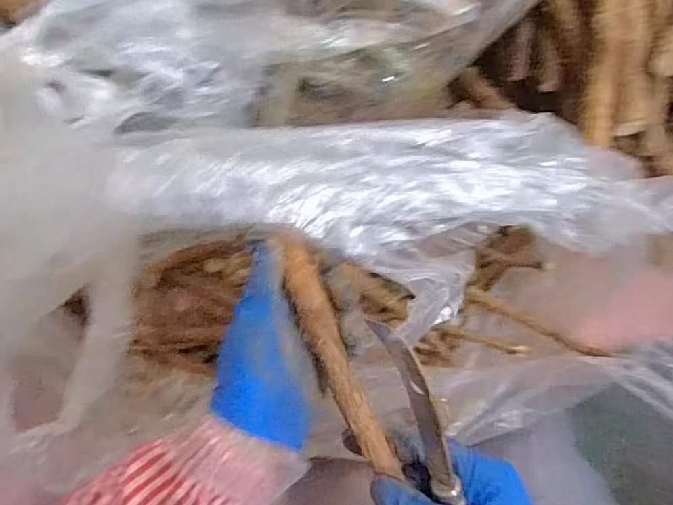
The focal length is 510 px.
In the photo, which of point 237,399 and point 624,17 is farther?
point 624,17

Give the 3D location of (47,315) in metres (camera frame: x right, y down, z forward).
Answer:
(-0.240, 0.052, 0.424)

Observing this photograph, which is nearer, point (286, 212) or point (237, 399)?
point (286, 212)

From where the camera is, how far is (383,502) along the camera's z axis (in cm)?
29.5

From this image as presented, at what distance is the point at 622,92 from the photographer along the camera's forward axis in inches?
17.15

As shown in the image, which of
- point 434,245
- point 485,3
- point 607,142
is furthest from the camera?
point 607,142

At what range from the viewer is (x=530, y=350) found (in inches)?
18.48

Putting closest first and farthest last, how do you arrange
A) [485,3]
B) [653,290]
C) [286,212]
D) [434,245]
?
[286,212] → [434,245] → [485,3] → [653,290]

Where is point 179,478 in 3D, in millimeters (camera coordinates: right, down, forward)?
(-88, 127, 288)

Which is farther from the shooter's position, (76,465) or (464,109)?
(464,109)

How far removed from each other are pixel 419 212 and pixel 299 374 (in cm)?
13.3

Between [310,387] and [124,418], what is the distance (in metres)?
0.23

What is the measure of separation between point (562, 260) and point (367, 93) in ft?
0.73

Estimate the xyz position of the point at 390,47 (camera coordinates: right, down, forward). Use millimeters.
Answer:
(42, -159, 397)

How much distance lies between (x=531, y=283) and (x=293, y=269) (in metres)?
0.24

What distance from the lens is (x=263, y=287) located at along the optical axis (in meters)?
0.31

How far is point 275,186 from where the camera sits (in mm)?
237

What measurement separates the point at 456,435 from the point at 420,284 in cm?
27.6

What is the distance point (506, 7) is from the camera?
428 mm

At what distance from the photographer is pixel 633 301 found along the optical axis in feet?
1.67

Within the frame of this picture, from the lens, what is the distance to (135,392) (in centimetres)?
47.1

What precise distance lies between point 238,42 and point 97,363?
0.832 ft

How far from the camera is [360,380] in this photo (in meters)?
0.32
